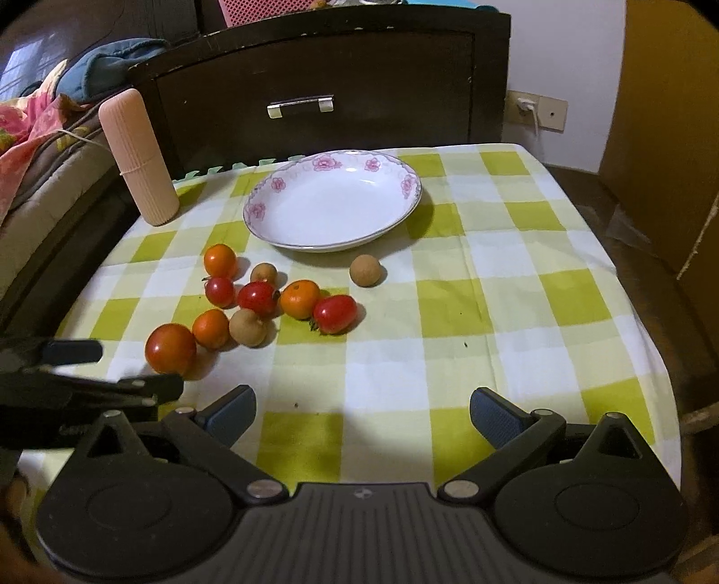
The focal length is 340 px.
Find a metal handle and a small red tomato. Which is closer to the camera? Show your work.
Metal handle: at (326, 104), depth ≈ 36.8 cm
Small red tomato: at (333, 313), depth ≈ 24.0 cm
Compare the depths: 24.0 < 36.8
Closer: small red tomato
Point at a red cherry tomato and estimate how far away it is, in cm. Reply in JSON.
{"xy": [218, 289], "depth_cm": 26.6}
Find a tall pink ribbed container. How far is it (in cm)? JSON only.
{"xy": [123, 114], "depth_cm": 25.0}
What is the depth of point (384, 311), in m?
0.262
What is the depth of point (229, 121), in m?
0.401
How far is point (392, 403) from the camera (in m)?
0.213
